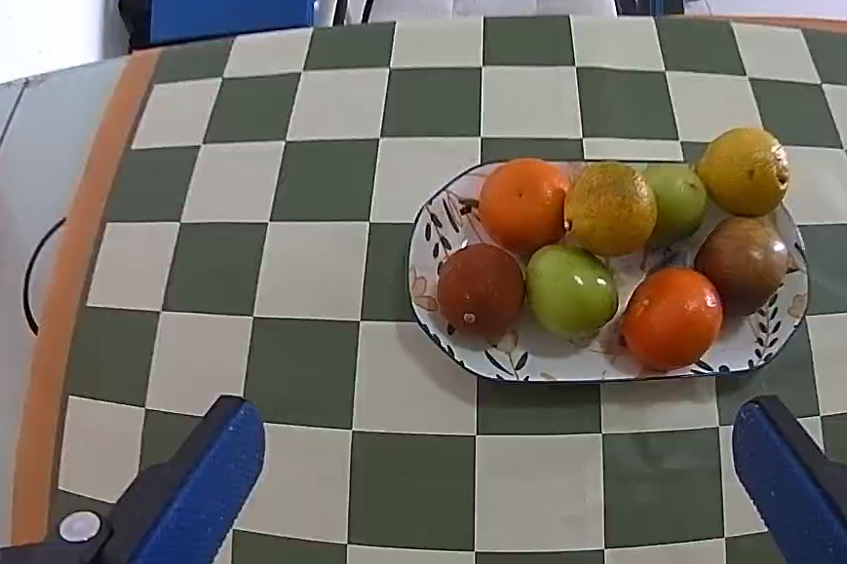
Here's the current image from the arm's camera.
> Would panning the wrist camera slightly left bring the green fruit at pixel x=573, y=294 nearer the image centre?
no
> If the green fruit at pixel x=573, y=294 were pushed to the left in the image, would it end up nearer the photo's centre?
yes
